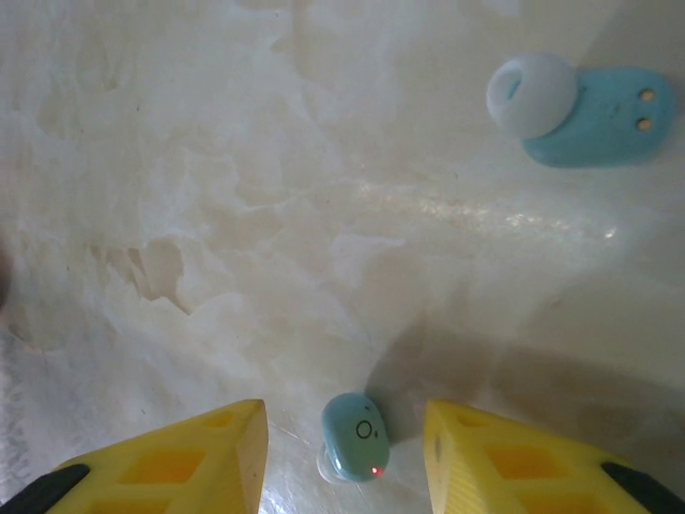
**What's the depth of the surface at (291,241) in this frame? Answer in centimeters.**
12.0cm.

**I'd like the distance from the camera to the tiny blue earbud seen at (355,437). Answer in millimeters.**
99mm.

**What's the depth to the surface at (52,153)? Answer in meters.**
0.211m.

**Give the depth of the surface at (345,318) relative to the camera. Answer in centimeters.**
11.2cm.

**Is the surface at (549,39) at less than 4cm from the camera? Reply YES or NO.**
NO.

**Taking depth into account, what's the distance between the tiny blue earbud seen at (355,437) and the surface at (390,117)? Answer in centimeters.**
7.5cm.

